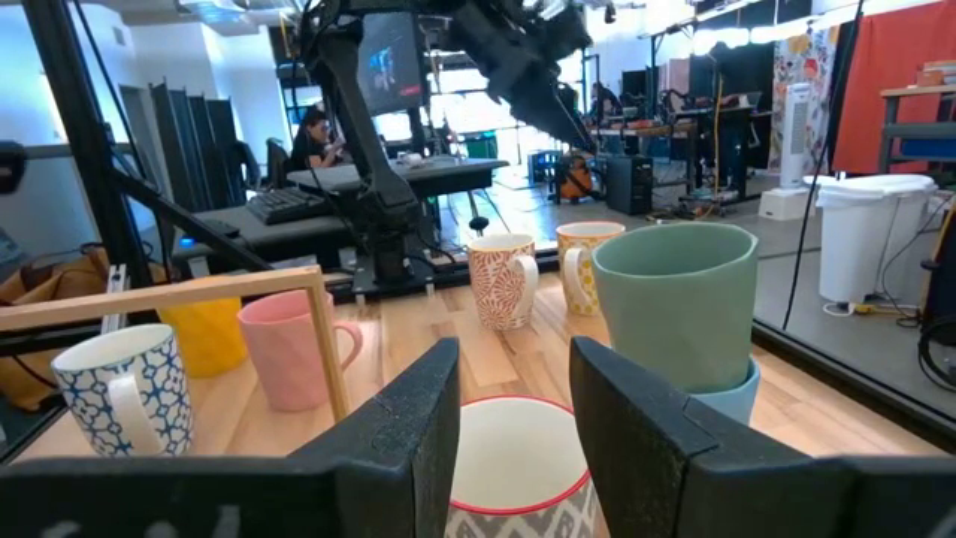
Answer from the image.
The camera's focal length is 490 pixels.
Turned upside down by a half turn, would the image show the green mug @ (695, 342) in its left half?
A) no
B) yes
B
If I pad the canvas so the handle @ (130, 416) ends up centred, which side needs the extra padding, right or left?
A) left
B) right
A
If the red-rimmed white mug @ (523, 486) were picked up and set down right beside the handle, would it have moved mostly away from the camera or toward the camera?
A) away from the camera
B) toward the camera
A
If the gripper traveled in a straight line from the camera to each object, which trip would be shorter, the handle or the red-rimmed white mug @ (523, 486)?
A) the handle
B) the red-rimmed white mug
B
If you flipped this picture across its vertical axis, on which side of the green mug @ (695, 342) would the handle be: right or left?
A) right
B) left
A
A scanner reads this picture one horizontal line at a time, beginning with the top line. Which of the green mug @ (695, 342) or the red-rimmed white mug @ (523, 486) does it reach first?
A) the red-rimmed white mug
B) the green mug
B
